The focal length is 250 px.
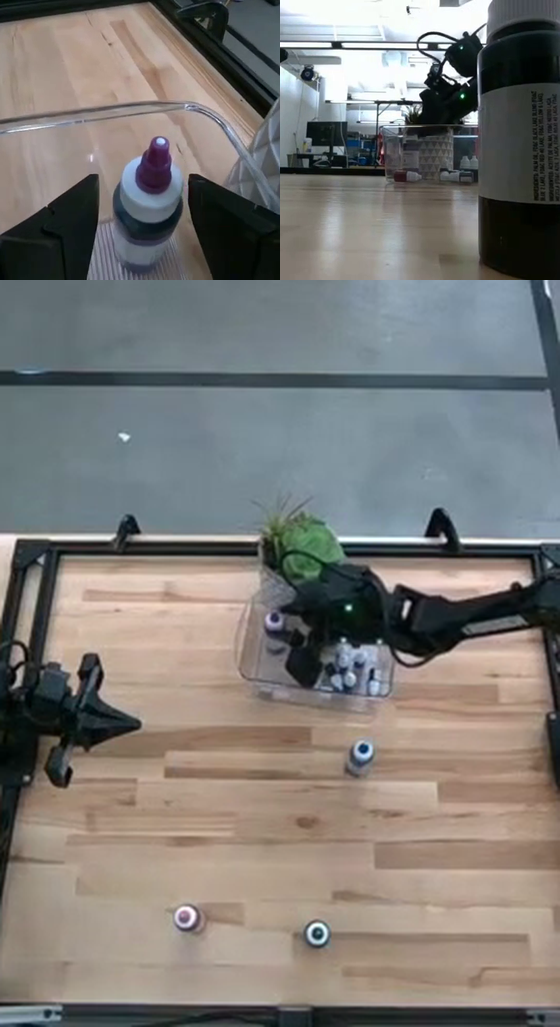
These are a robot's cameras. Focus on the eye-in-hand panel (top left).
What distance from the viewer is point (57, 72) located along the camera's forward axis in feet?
1.018

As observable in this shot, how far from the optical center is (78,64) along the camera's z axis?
1.063 feet

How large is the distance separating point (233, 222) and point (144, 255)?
81 mm

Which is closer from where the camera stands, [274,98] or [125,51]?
[274,98]

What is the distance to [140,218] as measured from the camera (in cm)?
10.9

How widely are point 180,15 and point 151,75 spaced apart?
127 millimetres

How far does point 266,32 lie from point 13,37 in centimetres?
230.1

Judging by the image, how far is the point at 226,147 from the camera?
253 mm

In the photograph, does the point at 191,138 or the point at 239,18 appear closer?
the point at 191,138

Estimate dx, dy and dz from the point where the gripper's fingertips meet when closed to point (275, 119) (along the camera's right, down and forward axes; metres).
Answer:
(0.059, -0.028, 0.009)

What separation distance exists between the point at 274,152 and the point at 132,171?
2.44 inches

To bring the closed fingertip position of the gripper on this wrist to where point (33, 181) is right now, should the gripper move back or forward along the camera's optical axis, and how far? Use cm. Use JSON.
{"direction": "forward", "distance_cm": 10.3}

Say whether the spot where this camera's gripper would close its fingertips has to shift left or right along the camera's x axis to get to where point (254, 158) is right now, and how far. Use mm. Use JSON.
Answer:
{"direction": "right", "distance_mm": 55}

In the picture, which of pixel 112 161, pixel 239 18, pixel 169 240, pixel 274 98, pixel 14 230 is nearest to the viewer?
pixel 14 230

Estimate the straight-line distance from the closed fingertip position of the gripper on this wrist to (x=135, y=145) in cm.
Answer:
13.7

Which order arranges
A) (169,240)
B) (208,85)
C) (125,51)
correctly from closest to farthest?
1. (169,240)
2. (208,85)
3. (125,51)

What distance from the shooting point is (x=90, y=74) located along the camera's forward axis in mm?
312

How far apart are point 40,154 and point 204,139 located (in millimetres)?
162

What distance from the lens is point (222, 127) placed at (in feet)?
0.884

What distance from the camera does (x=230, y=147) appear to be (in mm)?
253

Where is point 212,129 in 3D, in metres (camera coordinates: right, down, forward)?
(0.075, -0.011, 0.267)

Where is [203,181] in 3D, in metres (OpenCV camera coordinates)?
(0.023, 0.016, 0.096)

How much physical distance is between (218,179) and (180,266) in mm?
84

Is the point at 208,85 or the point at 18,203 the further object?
the point at 208,85

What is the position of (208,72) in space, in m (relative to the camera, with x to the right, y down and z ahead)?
(0.088, -0.086, 0.329)

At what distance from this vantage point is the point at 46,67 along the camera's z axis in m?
0.316

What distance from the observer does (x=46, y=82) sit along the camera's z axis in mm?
297
